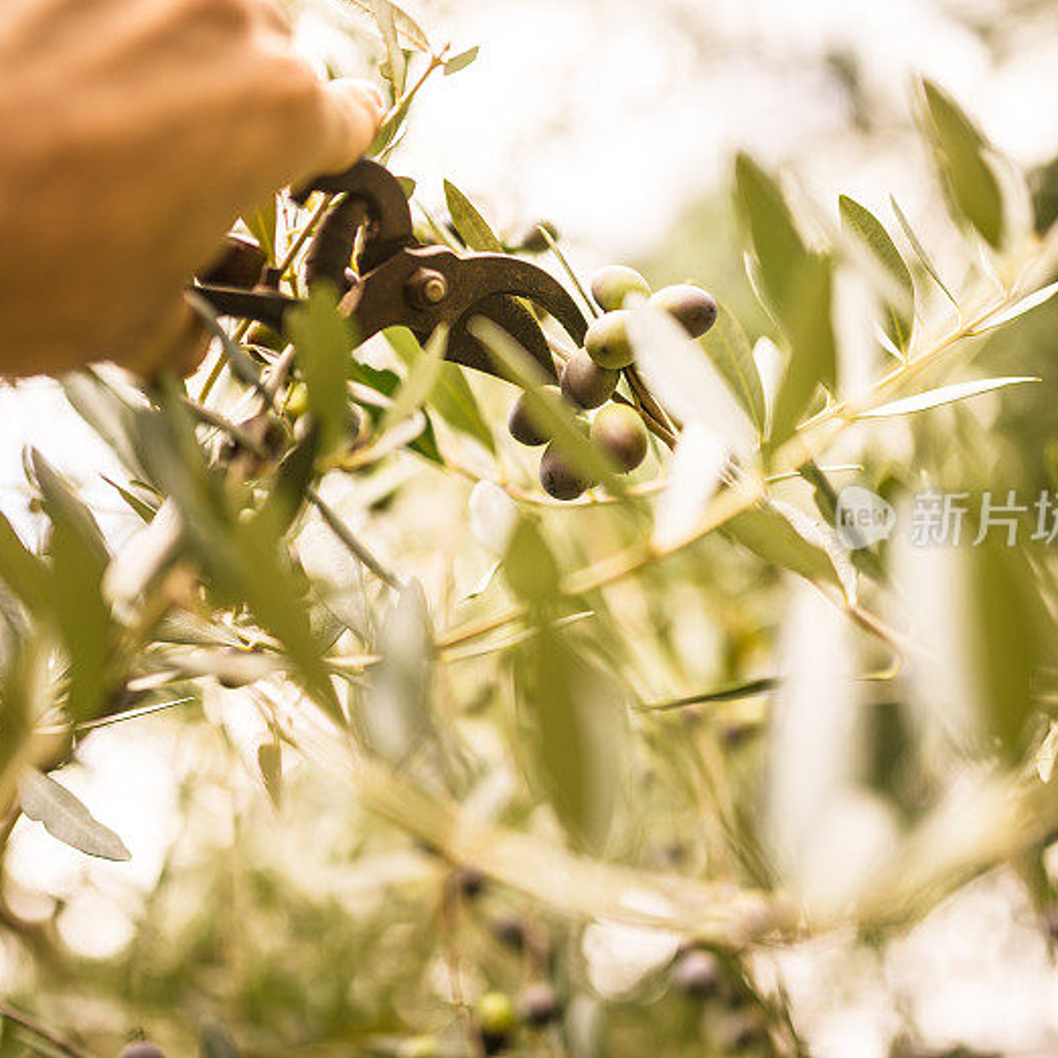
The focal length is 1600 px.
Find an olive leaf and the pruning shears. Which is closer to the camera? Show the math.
Olive leaf: pixel (787, 292), depth ≈ 42.7 cm
Pruning shears: pixel (400, 278), depth ≈ 47.3 cm
Depths: 42.7 < 47.3
Closer to the camera: olive leaf
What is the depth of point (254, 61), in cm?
39.2
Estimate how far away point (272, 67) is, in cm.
39.4
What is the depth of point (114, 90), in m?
0.371
